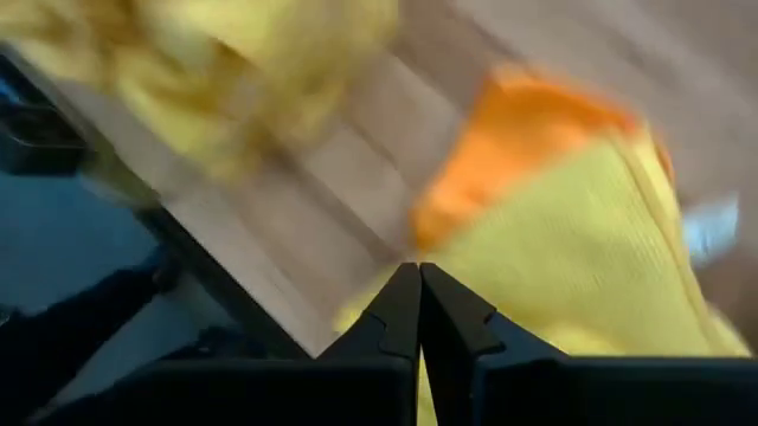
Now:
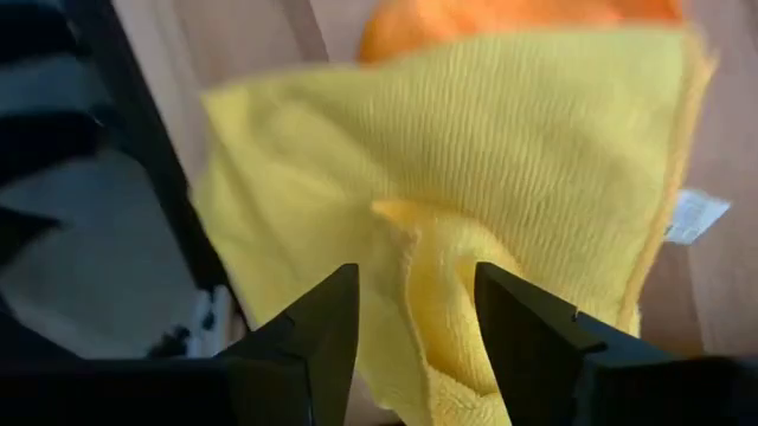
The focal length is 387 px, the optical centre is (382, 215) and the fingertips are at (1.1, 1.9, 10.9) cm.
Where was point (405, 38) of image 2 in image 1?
[441, 225]
